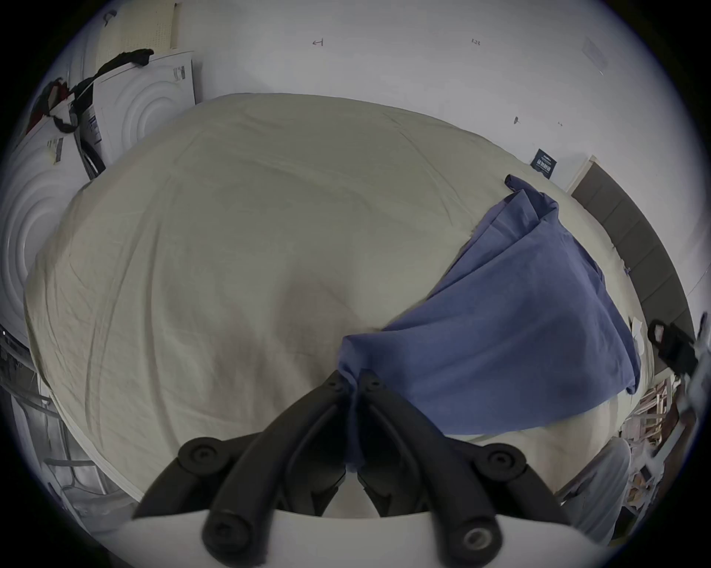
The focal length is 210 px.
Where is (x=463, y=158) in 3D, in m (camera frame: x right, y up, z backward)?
(0.247, 0.291, -0.383)

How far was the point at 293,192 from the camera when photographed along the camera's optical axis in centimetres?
20.3

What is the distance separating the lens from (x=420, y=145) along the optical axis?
36.0cm

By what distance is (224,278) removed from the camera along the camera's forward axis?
0.465 ft

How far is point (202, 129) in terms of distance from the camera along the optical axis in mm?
305

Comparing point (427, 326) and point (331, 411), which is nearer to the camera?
point (331, 411)

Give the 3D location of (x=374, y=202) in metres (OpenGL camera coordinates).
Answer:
(0.020, 0.088, -0.213)

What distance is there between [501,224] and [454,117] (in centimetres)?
88.1

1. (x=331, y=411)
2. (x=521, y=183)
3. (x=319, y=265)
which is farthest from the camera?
(x=521, y=183)

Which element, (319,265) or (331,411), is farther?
(319,265)

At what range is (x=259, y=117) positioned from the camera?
1.152 feet

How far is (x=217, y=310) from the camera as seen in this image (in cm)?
12.9

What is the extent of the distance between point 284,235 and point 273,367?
108 millimetres

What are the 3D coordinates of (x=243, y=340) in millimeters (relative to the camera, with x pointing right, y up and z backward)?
(-74, -36, -122)

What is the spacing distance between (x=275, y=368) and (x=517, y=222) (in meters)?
0.353

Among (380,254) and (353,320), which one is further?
(380,254)

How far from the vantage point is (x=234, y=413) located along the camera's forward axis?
3.86 inches

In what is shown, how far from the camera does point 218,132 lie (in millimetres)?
290

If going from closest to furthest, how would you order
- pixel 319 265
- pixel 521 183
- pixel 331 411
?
pixel 331 411, pixel 319 265, pixel 521 183

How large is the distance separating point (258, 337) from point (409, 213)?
186mm

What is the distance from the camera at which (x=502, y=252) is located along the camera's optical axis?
20.2 centimetres

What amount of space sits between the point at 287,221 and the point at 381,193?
112mm

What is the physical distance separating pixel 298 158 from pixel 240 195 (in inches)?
4.05
